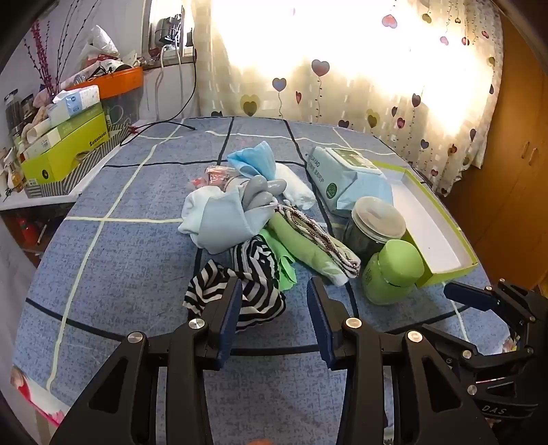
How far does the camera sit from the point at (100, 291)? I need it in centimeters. About 16.8 centimeters.
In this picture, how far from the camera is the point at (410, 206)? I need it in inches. I'd estimate 14.0 inches.
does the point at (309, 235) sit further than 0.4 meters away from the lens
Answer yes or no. No
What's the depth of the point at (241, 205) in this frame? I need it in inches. It's roughly 7.3 inches from the lens.
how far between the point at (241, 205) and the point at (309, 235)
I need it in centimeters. Looks like 7.5 centimeters.
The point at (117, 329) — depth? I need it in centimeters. Maybe 14.7 centimeters.
